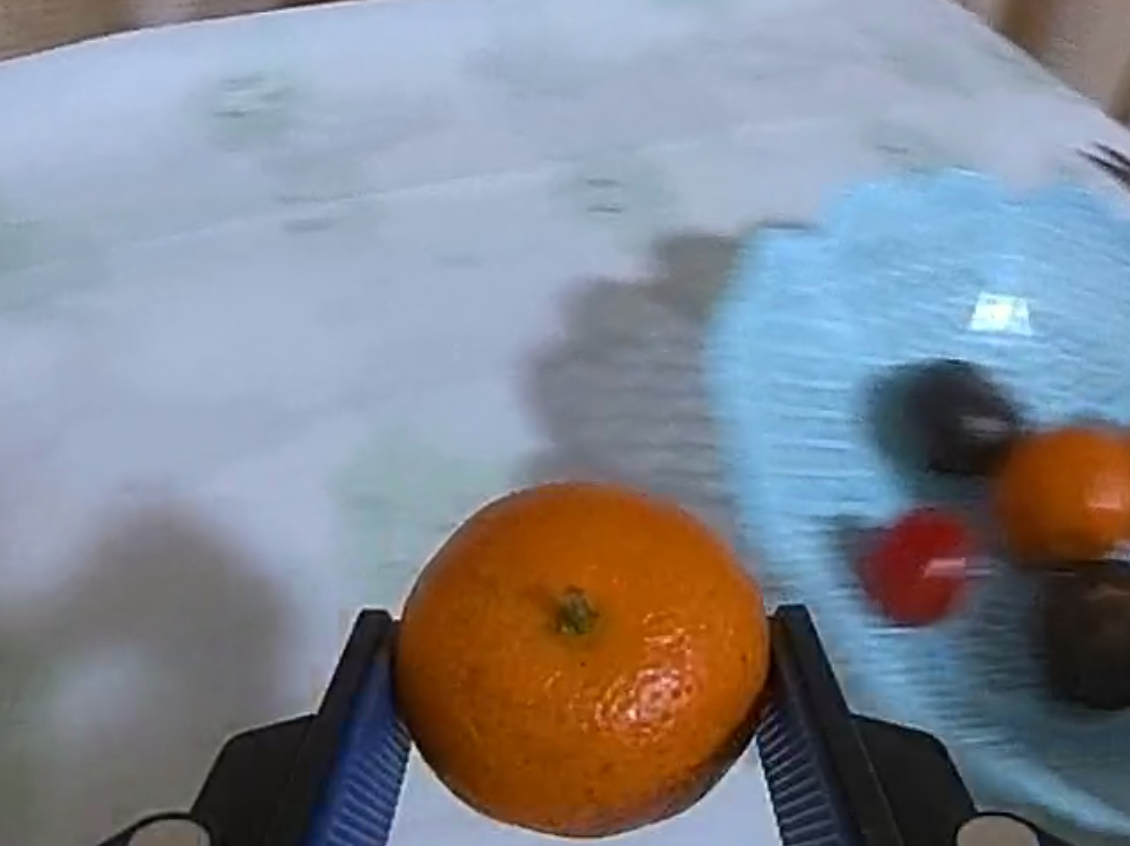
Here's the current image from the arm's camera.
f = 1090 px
Counting the small orange fruit seen at x=578, y=641 and the red tomato seen at x=923, y=561, how many lie further left in the image than the red tomato seen at x=923, y=561: one or none?
One.
Sweeping your eyes across this photo in one direction, from which side, left or right, should you start so that the small orange fruit seen at x=578, y=641 is seen before the red tomato seen at x=923, y=561?
Left.
First claim: the small orange fruit seen at x=578, y=641 is closer to the camera than the red tomato seen at x=923, y=561. Second claim: the red tomato seen at x=923, y=561 is closer to the camera than the small orange fruit seen at x=578, y=641. Which should be accepted, the second claim or the first claim?
The first claim.
Pulled directly away from the camera, would the red tomato seen at x=923, y=561 lead the way ahead of the small orange fruit seen at x=578, y=641?
Yes.
